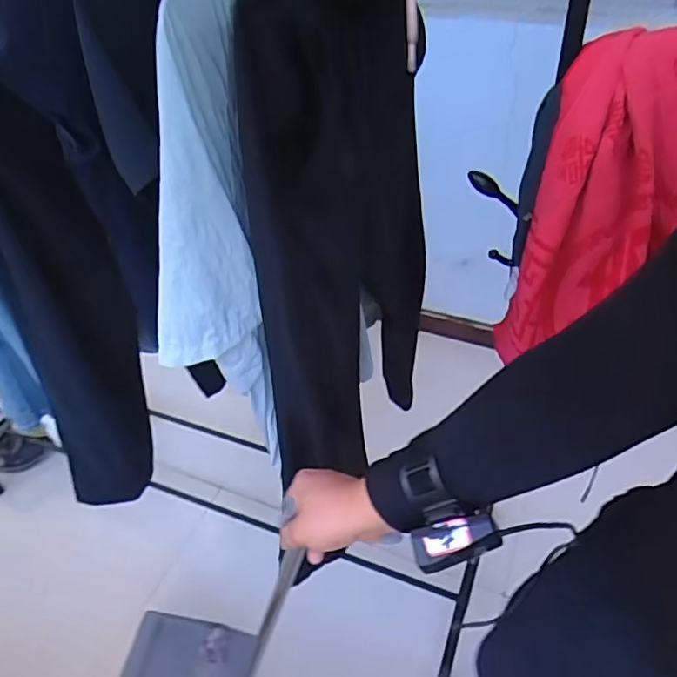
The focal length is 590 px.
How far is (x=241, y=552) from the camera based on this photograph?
1828 mm

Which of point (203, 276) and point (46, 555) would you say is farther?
point (46, 555)

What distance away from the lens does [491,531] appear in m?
0.455

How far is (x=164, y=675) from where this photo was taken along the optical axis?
41.30 inches

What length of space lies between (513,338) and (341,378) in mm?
229

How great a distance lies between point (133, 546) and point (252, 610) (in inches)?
16.43

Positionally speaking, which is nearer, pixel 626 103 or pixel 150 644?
pixel 626 103

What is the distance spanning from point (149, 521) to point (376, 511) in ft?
4.708

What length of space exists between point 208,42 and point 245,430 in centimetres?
125.2

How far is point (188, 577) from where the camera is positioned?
5.913ft

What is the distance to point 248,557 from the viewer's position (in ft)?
6.029

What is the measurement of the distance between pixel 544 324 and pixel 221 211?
0.371m

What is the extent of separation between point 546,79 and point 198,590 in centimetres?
198.8

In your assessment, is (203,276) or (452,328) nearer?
(203,276)

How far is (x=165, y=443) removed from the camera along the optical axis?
1.664 meters

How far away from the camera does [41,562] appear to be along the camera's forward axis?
181.2 centimetres

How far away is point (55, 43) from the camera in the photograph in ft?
1.755

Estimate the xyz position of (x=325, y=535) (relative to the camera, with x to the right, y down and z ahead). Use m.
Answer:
(-0.011, 0.178, 0.532)

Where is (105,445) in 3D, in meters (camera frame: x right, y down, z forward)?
(-0.434, 0.200, 1.099)

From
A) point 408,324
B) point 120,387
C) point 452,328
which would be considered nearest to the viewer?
point 120,387

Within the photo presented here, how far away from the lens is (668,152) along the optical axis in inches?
21.82

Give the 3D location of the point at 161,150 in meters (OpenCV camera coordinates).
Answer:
(-0.149, -0.158, 0.496)

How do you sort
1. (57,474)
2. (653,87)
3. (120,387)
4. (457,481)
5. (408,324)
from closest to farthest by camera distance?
(457,481) → (653,87) → (120,387) → (408,324) → (57,474)
